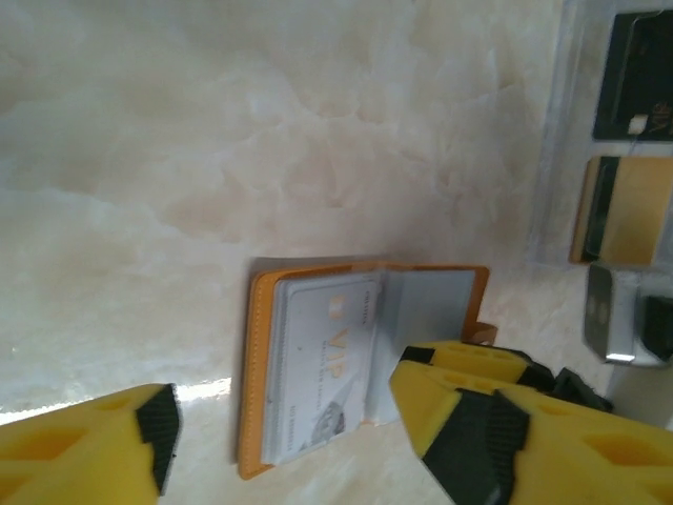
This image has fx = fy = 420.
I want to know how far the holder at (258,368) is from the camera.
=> 190mm
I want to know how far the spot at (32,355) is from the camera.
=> 136mm
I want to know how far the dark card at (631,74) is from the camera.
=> 293mm
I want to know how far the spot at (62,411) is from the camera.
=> 75mm
